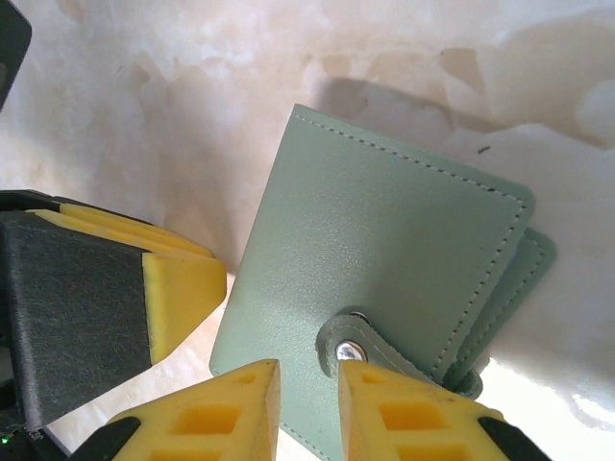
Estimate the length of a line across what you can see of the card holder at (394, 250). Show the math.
Physical span ≈ 7.8 cm
Edges: (243, 257), (485, 345)
Span in pixels = √((485 - 243)² + (345 - 257)²) = 258 px
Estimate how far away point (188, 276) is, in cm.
12.3
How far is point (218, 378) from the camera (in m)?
0.079
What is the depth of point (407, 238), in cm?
9.8
